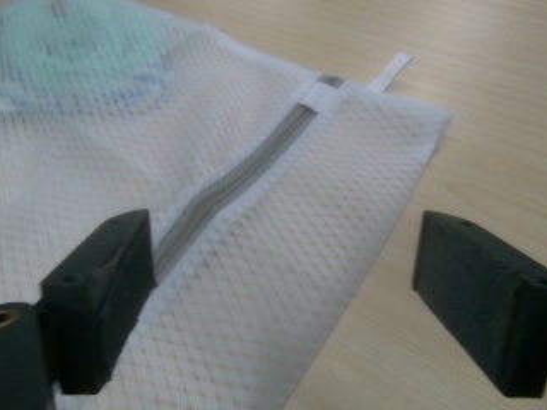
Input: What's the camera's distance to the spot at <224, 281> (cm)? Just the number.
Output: 18.0
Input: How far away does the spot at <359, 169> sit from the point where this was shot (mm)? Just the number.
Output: 221
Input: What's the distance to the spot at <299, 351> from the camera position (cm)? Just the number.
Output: 16.5
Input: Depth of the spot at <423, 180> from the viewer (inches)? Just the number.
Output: 8.8
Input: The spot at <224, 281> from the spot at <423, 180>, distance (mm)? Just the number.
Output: 130
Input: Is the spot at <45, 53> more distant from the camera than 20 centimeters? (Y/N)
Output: Y
